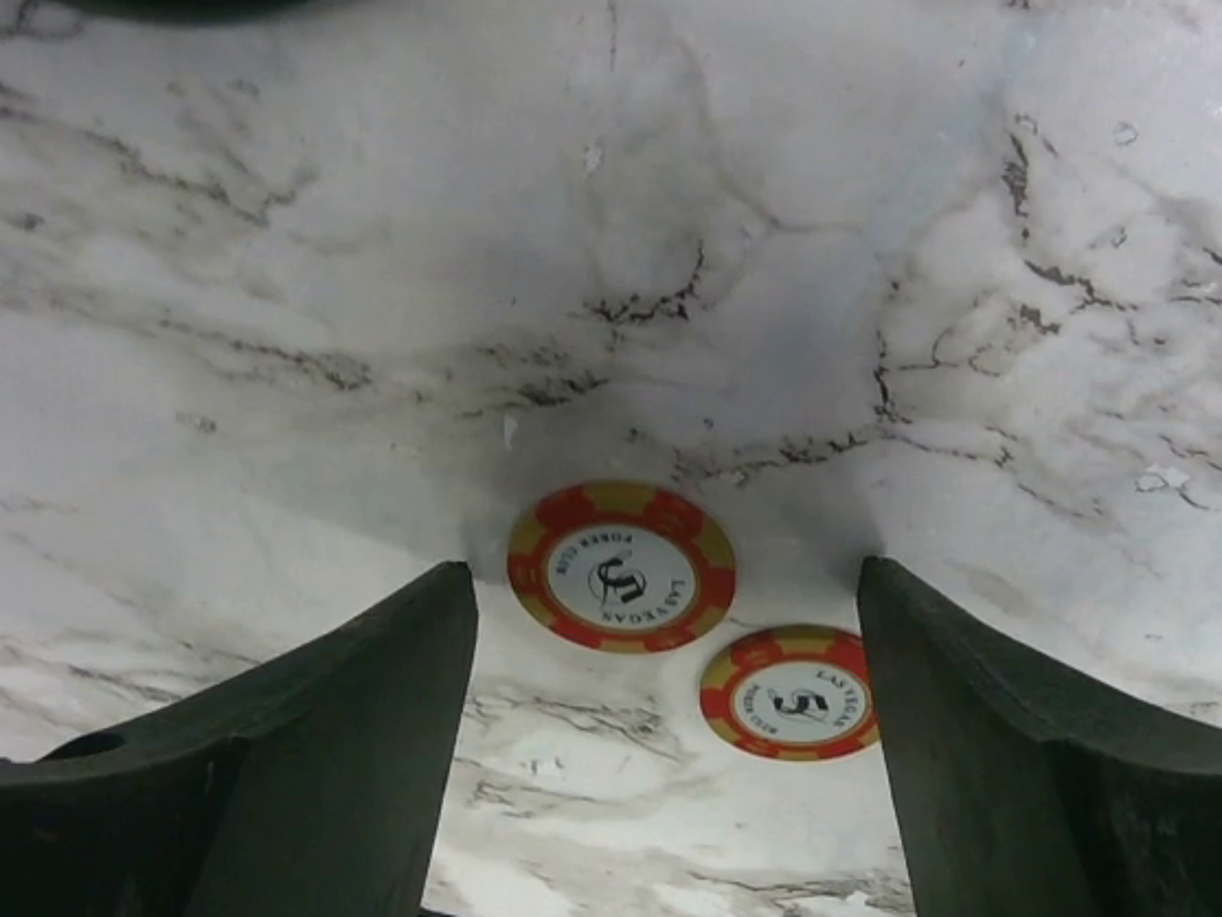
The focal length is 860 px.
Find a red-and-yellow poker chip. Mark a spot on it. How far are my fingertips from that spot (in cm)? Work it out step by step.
Where the fingertips would meet: at (665, 577), depth ≈ 14.9 cm
Red-and-yellow poker chip: at (619, 567), depth ≈ 15.2 cm
Forward = object depth - fingertip depth = 15.2 - 14.9 = 0.3 cm
Right of the fingertips ≈ -0.8 cm
Down from the fingertips ≈ -0.1 cm
Total distance = sqrt(forward^2 + right^2 + down^2) = sqrt(0.3^2 + (-0.8)^2 + (-0.1)^2) = 0.9 cm
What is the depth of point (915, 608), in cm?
11.4
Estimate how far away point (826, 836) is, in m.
0.206
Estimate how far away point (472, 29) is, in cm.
10.0
